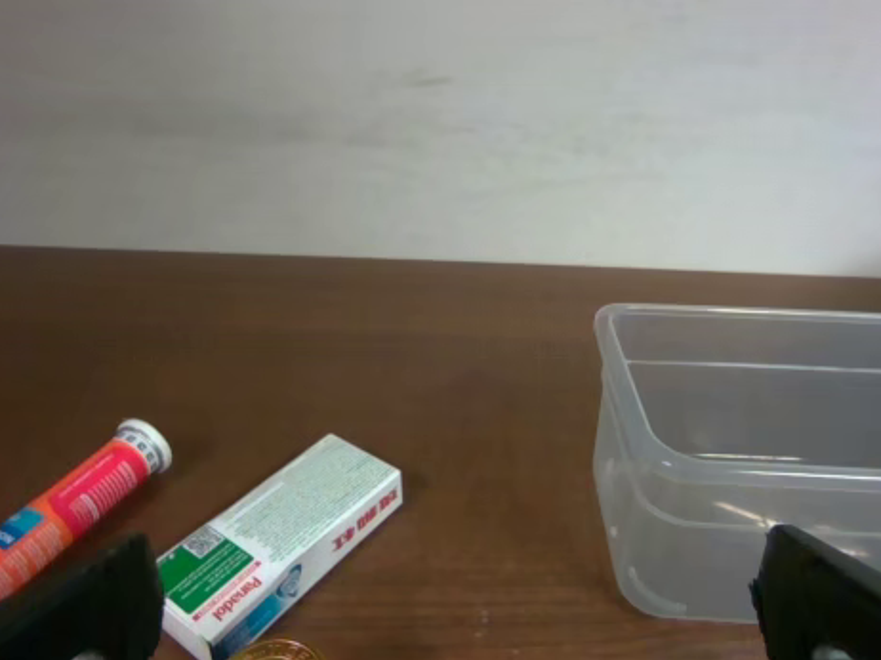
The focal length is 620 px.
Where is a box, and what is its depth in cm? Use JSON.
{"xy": [245, 565], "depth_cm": 26.7}
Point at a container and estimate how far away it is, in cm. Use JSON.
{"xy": [868, 428], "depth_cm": 36.5}
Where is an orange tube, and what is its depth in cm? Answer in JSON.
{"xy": [20, 546], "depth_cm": 27.6}
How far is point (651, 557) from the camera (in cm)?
26.0
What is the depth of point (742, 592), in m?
0.267
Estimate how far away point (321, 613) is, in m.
0.280
